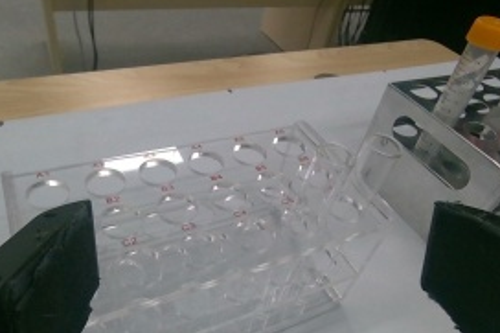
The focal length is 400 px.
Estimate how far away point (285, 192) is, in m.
0.18
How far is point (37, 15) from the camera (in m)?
2.10
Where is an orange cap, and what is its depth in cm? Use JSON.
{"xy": [489, 34], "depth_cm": 21.1}
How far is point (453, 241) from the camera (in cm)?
8.9
